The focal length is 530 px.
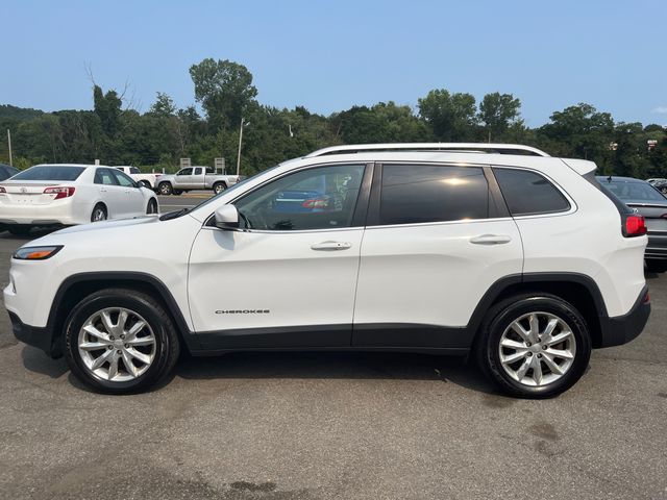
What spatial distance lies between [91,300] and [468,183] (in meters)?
2.76

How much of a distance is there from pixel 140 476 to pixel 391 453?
137 cm

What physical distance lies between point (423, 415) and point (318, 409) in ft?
2.30

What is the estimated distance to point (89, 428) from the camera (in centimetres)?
333

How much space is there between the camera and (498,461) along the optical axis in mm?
2977

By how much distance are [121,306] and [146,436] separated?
3.07ft

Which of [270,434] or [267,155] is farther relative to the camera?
[267,155]

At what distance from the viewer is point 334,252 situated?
3.63 meters

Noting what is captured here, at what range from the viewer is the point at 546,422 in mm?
3461

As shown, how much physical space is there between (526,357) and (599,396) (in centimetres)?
64

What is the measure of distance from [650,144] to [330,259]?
88906mm

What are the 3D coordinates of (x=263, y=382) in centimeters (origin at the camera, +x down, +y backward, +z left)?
(100, -402, 53)

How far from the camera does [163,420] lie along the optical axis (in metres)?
3.45

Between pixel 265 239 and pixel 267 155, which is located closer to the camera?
pixel 265 239

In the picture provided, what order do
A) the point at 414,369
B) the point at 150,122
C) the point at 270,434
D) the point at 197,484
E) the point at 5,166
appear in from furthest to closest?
the point at 150,122, the point at 5,166, the point at 414,369, the point at 270,434, the point at 197,484

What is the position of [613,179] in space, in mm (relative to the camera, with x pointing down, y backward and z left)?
(-1124, -8539, -4471)

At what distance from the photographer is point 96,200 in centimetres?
1052

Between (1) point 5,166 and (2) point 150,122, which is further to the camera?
(2) point 150,122

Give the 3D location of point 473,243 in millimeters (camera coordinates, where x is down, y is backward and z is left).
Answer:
(-46, -3654, -958)

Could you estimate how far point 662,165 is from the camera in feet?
226

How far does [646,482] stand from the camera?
2779 millimetres

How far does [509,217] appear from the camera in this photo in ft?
12.3

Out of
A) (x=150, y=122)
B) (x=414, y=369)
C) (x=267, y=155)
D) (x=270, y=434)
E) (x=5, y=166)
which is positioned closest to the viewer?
(x=270, y=434)
